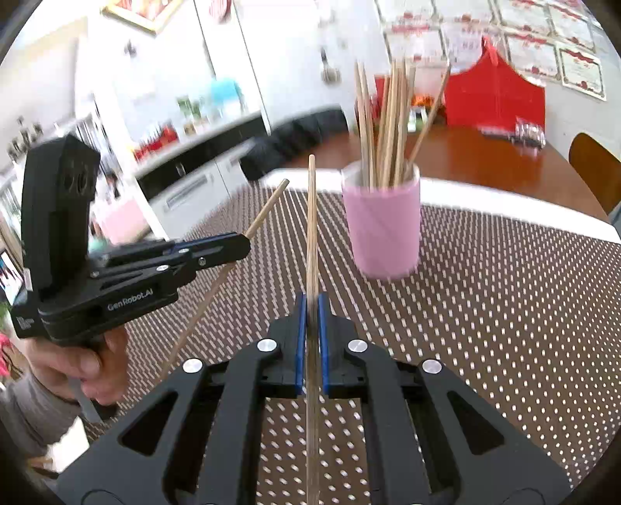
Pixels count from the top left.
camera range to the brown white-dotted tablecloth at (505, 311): 17.5 cm.
